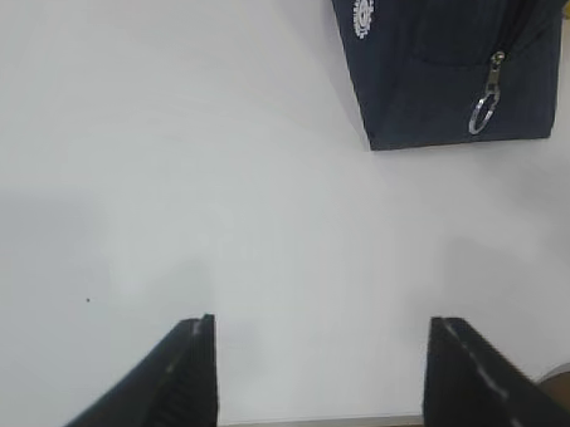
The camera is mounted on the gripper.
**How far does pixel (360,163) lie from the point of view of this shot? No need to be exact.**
0.42 m

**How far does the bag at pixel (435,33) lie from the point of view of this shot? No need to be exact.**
0.34 m

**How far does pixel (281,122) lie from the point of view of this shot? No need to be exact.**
0.45 m

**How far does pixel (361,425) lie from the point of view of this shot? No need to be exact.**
0.32 m

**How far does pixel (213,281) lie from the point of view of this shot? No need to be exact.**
0.38 m

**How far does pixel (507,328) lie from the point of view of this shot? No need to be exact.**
0.35 m

